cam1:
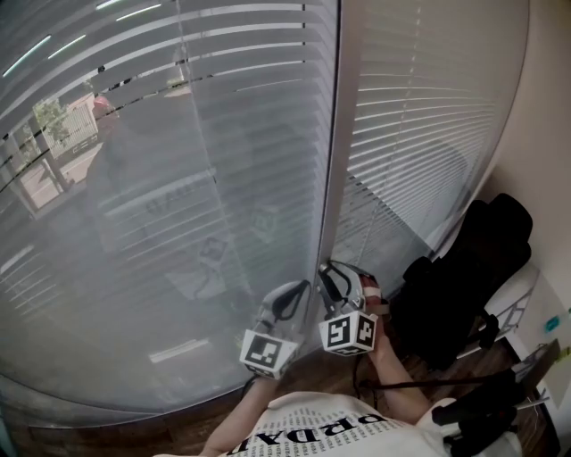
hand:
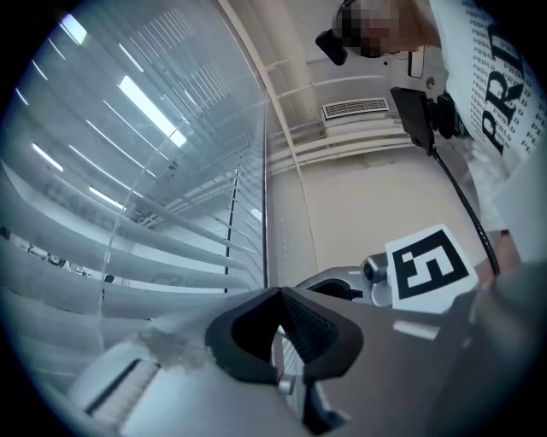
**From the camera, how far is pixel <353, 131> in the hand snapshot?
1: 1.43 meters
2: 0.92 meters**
1

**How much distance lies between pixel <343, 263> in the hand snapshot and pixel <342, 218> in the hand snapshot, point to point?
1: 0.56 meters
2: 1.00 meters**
1

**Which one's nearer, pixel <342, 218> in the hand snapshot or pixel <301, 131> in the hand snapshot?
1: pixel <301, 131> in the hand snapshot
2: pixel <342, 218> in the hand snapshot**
2

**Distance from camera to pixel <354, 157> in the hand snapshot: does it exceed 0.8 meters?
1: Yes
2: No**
1

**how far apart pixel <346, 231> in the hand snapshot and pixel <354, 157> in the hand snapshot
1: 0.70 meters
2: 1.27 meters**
2

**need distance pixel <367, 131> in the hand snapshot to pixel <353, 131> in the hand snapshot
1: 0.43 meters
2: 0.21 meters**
2

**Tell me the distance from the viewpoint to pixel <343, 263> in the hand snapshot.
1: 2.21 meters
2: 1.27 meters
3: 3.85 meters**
2

